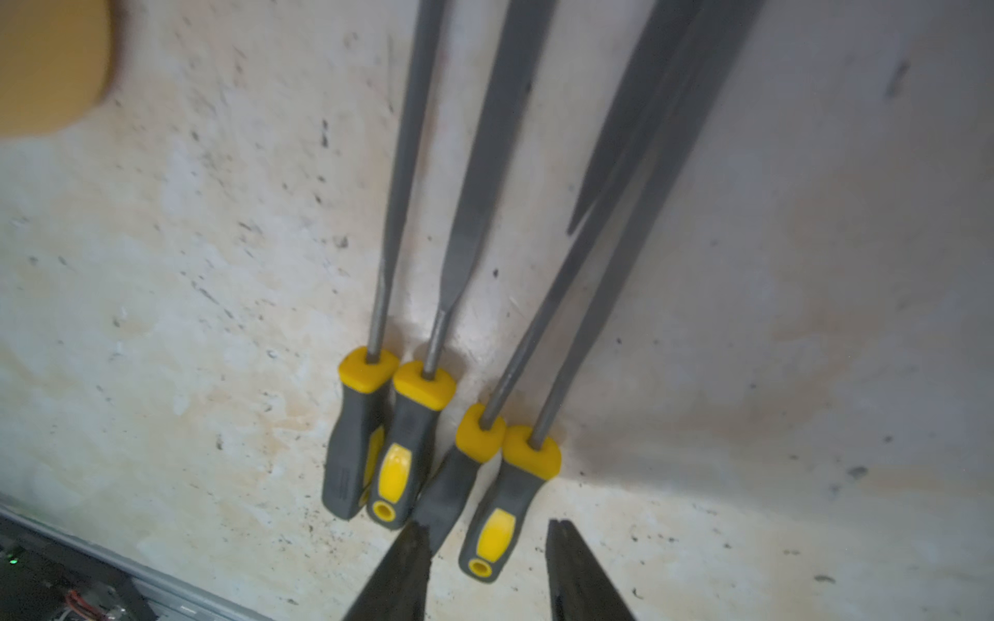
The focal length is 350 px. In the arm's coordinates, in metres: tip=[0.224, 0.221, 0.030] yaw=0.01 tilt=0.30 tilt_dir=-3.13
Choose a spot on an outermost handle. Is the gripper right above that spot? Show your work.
Outermost handle: pixel (492, 532)
Where the gripper would land: (499, 503)
Offset right in the picture: about -0.001 m
Offset up in the picture: about -0.010 m
Picture right, in the arm's axes = (cos(yaw), sin(yaw)) = (cos(0.01), sin(0.01)) = (1.000, 0.010)
Picture up, in the arm's axes = (-sin(yaw), cos(yaw)) = (-0.010, 1.000)
Move = offset right * picture right + offset up * picture up = -0.001 * (1.000, 0.010) + (-0.010) * (-0.010, 1.000) = (-0.001, -0.010) m
Target = tip + move = (0.224, 0.221) + (-0.001, -0.010) = (0.223, 0.211) m
Length of the move = sqrt((-0.001)^2 + (-0.010)^2) = 0.010 m
Lined up (within 0.02 m)? 0.010 < 0.02, so yes
